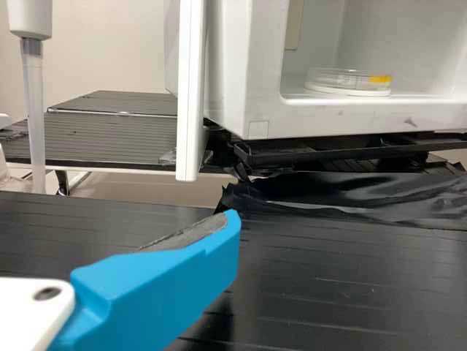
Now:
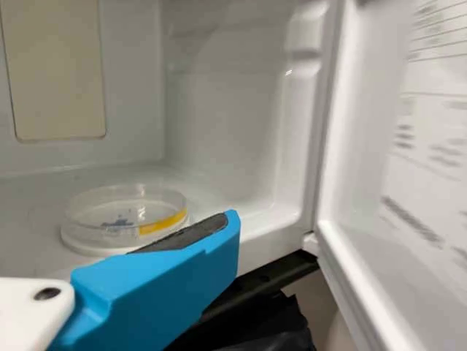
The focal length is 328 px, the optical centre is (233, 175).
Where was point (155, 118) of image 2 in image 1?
[334, 37]
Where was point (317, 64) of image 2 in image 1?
out of view
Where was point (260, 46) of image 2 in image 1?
out of view
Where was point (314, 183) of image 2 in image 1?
out of view
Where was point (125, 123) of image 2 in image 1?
[312, 40]
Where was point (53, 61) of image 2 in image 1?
out of view
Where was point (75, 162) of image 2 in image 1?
hidden
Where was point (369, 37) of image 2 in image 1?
out of view
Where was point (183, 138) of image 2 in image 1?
[358, 53]
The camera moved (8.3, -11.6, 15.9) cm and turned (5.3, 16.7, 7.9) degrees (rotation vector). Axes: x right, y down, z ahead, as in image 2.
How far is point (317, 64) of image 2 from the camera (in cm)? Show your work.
Match in image 1: out of view, so can't triangulate
Depth: about 26.7 cm
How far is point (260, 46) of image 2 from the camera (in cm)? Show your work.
Match in image 1: out of view, so can't triangulate
Depth: about 31.7 cm
